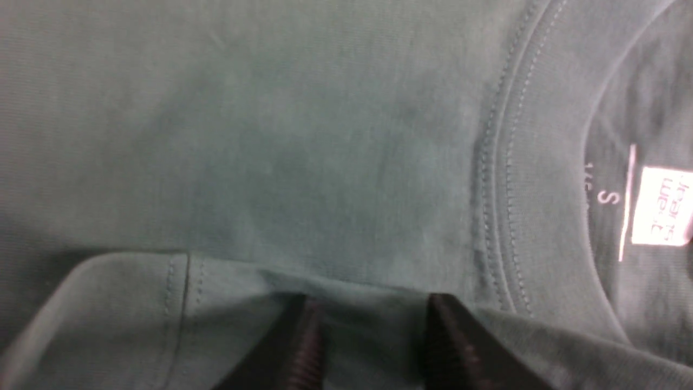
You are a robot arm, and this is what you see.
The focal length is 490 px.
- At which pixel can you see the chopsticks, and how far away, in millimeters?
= not in frame
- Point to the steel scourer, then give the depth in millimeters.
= steel scourer not found
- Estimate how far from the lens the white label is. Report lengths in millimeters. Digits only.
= 130
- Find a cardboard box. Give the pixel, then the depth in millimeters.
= cardboard box not visible
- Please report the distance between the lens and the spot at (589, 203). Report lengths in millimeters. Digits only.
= 129
